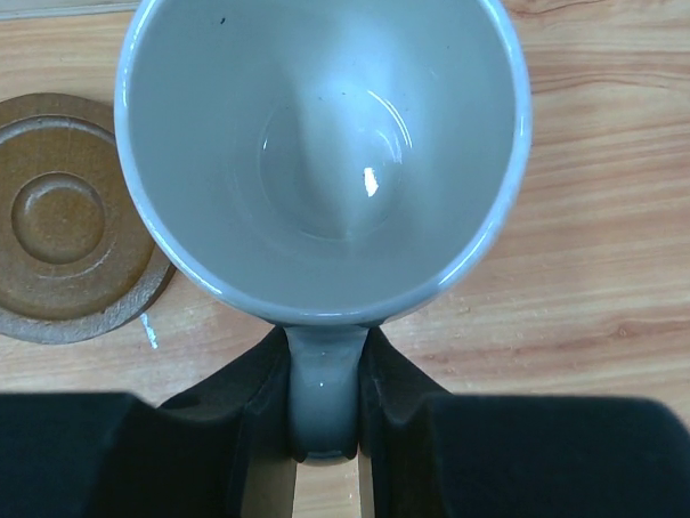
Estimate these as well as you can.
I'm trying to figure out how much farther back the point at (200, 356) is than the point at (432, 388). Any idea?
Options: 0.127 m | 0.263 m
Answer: 0.127 m
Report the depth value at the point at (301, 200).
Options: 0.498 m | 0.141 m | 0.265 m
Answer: 0.141 m
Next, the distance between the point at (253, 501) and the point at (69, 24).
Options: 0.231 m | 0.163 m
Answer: 0.231 m
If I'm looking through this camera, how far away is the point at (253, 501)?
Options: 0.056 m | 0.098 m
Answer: 0.056 m
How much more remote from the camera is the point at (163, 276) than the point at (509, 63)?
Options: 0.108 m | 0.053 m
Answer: 0.108 m
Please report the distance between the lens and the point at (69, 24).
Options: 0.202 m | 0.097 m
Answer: 0.202 m
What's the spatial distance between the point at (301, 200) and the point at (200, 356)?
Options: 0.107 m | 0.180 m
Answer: 0.107 m
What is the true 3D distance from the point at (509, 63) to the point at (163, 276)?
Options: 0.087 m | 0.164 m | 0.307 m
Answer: 0.164 m
